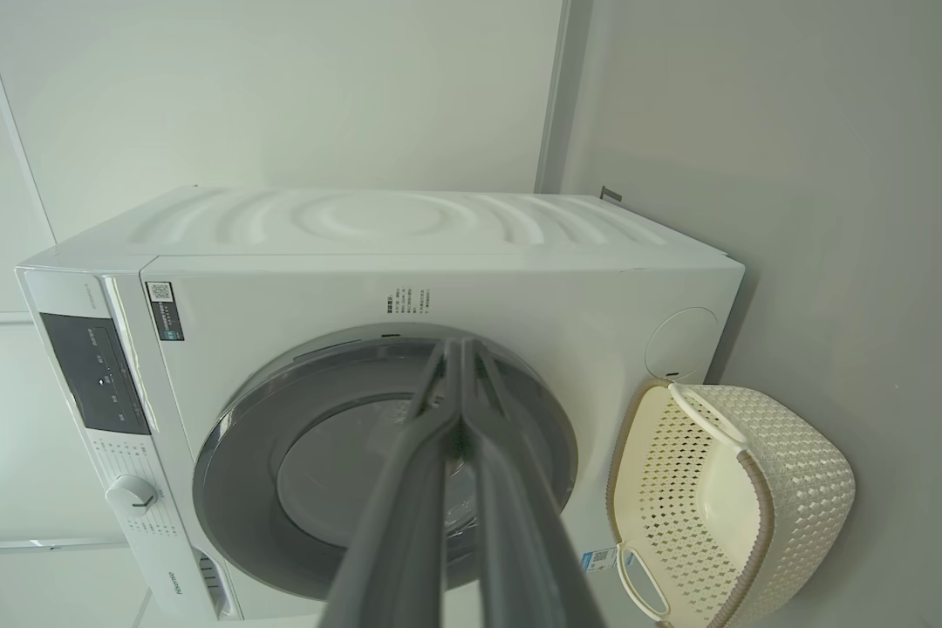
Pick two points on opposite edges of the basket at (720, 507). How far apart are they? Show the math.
Physical size ~ 26.5 cm
Edges: (608, 498), (844, 519)
Apparent size = sqrt((844 - 608)**2 + (519 - 498)**2) = 237 px
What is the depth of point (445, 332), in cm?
44.8
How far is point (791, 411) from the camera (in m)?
0.45
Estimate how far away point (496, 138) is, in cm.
91.8
